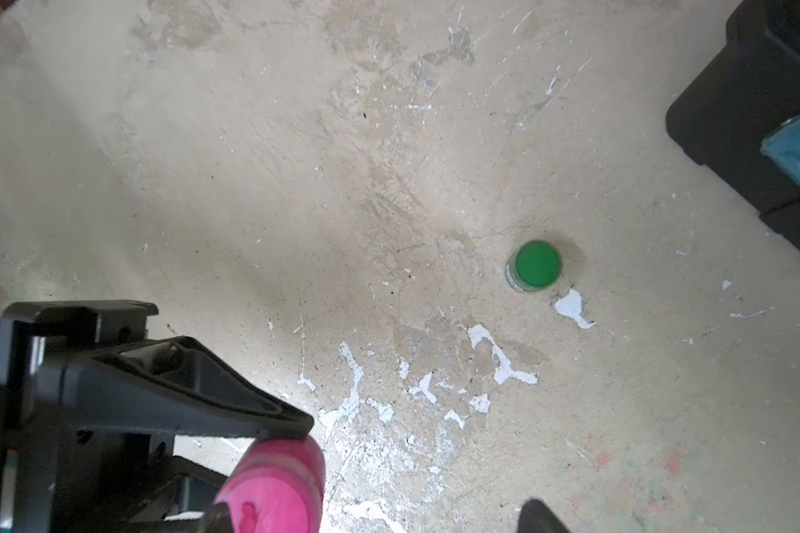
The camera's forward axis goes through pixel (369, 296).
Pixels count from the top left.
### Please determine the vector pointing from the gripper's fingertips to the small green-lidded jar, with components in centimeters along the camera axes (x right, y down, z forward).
11.2, -6.9, 18.7

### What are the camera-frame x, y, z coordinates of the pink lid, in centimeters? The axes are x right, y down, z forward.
-3.0, 5.4, 12.1

